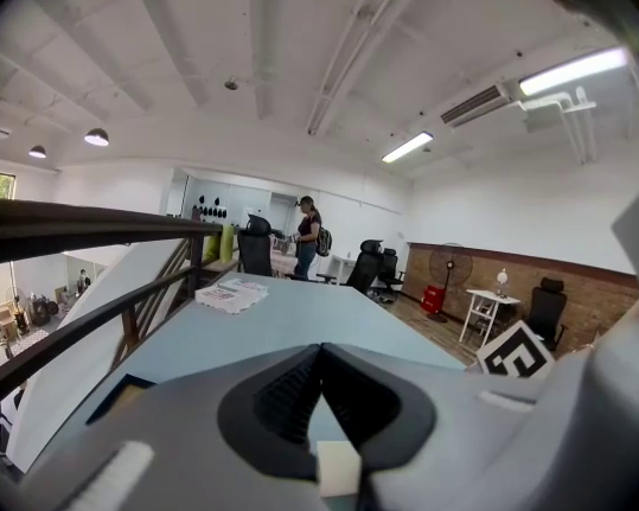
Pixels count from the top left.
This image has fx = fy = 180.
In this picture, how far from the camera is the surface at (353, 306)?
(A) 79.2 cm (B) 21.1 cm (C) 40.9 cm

A

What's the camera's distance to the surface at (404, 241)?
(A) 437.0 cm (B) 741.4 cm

A

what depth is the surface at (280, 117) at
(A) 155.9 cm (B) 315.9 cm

B

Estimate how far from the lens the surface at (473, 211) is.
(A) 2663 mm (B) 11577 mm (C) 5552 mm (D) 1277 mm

A

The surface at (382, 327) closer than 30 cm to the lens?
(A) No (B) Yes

A

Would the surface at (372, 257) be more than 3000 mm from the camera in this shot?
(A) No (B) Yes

A

